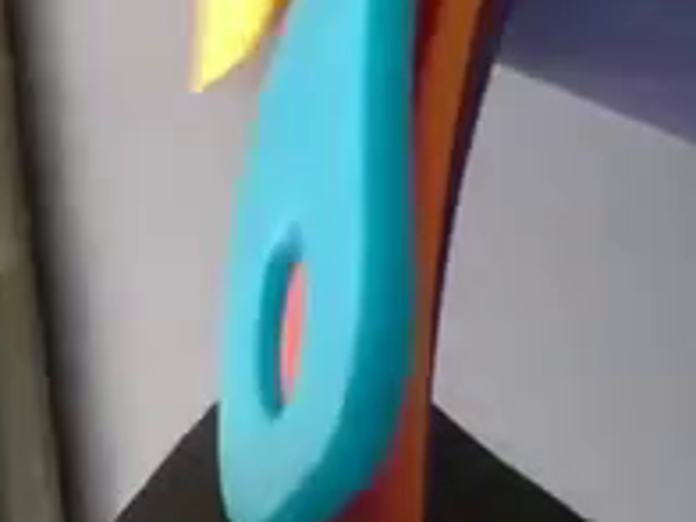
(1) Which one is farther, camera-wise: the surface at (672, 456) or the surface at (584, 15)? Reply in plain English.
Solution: In terms of distance to the camera, between the surface at (672, 456) and the surface at (584, 15) the larger belongs to the surface at (672, 456).
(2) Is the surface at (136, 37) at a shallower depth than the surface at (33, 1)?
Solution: Yes
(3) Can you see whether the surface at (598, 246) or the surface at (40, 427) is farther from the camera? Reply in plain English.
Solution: Of the pair the surface at (598, 246) and the surface at (40, 427), the one farther out is the surface at (40, 427).
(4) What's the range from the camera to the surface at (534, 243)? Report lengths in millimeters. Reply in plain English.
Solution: The depth of the surface at (534, 243) is 214 millimeters.
